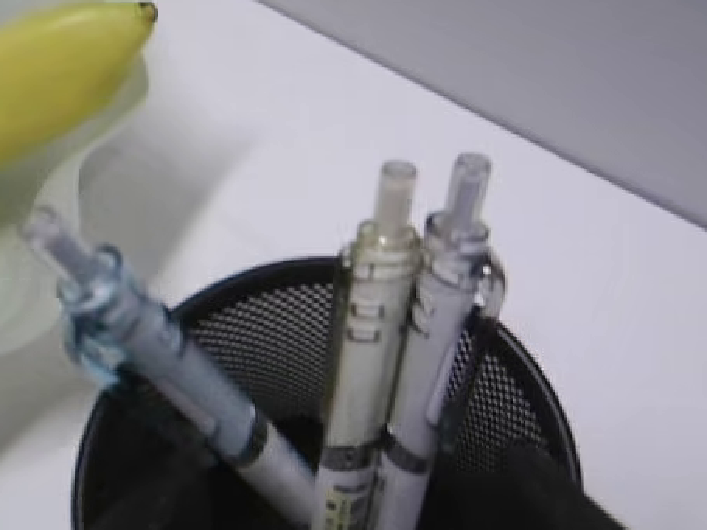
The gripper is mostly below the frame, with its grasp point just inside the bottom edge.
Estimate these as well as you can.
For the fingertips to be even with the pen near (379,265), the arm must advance 1.4 cm.
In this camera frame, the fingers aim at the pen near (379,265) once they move up.
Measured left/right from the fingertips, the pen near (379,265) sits 0.5 cm right.
